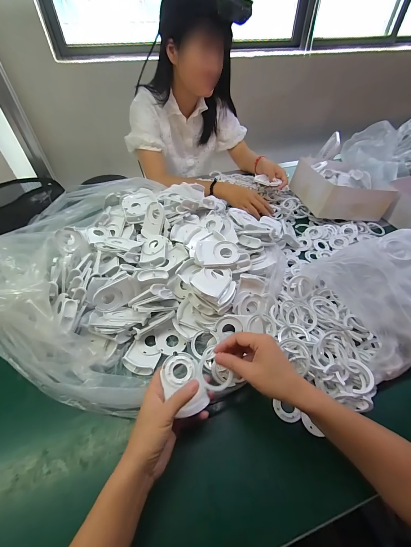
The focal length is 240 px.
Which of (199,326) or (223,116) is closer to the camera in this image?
(199,326)

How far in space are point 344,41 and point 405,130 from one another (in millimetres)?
1183

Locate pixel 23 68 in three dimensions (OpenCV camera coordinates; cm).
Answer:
(-83.4, -94.5, 108.3)

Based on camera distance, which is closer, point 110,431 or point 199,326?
point 110,431

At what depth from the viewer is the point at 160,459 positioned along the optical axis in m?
0.274

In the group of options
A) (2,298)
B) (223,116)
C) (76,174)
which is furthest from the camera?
(76,174)

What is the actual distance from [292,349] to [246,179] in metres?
0.663

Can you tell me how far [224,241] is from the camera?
18.65 inches

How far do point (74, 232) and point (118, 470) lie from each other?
440 millimetres

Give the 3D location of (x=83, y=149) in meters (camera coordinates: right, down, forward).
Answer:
(-0.748, -0.761, 1.444)

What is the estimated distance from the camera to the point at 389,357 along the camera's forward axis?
1.241 ft

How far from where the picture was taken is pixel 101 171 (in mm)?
1569

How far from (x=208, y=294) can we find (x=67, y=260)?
0.276m

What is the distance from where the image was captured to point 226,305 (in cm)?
42.4

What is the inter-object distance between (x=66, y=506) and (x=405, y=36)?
8.315 feet

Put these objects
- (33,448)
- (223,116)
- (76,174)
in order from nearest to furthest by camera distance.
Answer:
(33,448) → (223,116) → (76,174)

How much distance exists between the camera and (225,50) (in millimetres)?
681

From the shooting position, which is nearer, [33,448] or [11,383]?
[33,448]

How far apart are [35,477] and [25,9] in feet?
5.209

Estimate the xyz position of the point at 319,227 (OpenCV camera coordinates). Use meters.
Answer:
(0.311, -0.126, 0.642)

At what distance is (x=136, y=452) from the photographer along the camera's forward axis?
0.262 meters

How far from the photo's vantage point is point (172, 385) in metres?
0.335

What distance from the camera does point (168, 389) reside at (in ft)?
1.090
